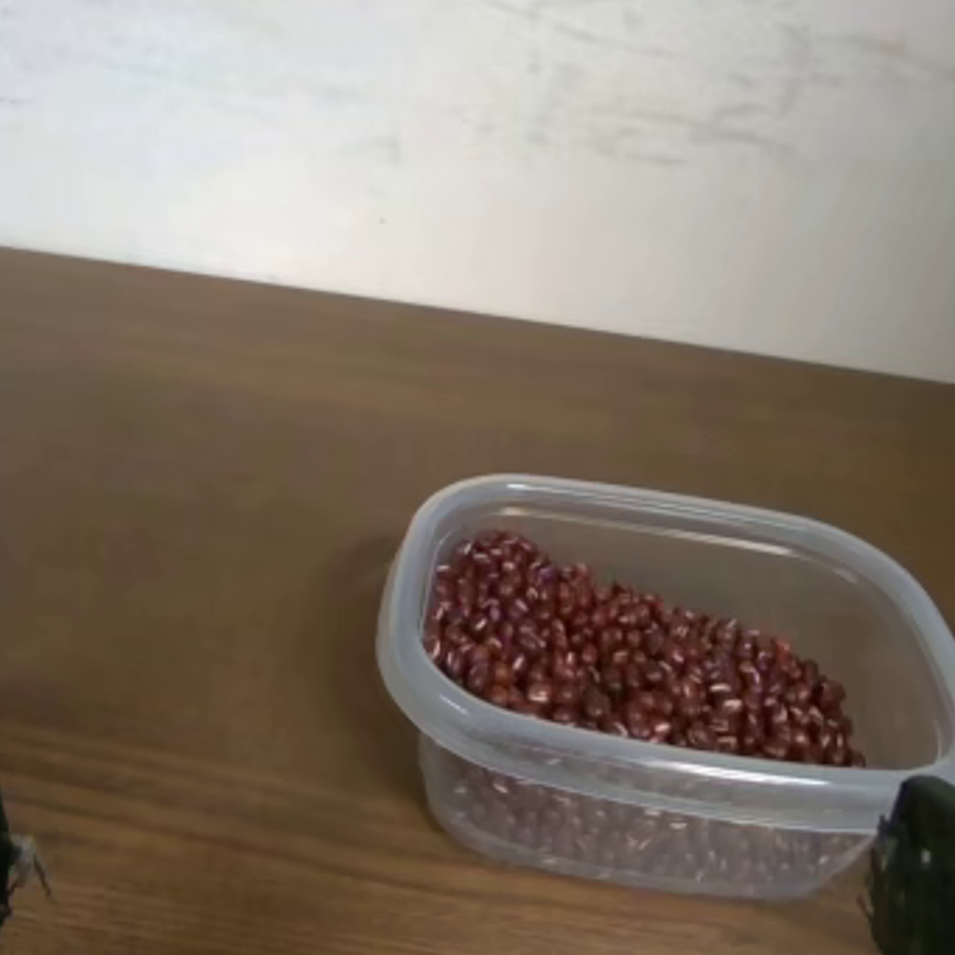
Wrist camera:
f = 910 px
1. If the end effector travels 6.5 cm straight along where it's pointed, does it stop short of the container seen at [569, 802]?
Yes
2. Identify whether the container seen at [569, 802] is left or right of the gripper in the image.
right
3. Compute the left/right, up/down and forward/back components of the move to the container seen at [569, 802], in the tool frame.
Right by 2.9 cm, down by 9.9 cm, forward by 10.5 cm
